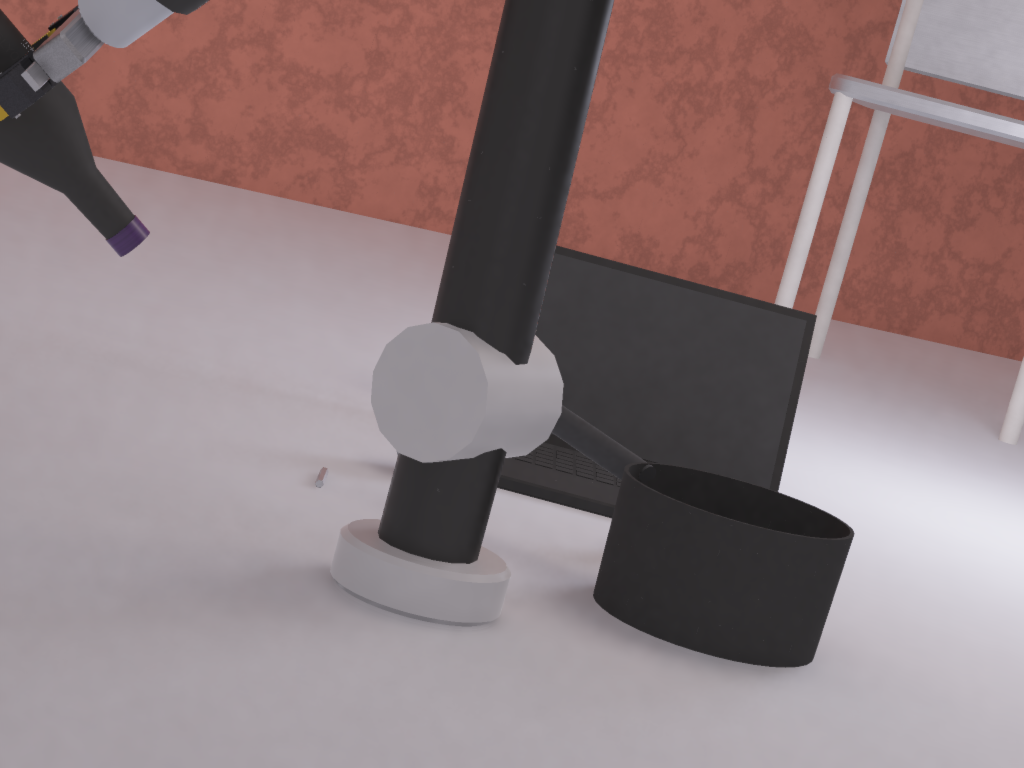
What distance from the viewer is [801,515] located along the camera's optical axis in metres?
1.563

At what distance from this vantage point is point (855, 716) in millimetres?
1379

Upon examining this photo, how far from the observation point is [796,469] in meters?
2.334

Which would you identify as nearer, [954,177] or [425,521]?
[425,521]

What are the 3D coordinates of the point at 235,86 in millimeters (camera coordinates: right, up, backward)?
(-499, 537, -3794)

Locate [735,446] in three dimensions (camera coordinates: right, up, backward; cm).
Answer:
(21.5, -6.0, -202.3)

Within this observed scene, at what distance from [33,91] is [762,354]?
83.0cm

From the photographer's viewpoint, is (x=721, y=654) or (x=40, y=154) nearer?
(x=721, y=654)

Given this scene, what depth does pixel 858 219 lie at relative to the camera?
3546mm

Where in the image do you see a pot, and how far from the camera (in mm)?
[713,558], 1425 mm

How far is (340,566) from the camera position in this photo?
53.21 inches

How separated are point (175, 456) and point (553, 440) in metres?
0.508

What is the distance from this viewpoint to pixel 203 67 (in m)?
3.760

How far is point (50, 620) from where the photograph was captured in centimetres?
113.6

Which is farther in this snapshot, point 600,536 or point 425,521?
point 600,536

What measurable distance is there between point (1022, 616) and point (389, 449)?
57.8 cm

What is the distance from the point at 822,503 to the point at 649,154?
2108 millimetres

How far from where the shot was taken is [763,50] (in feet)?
13.898
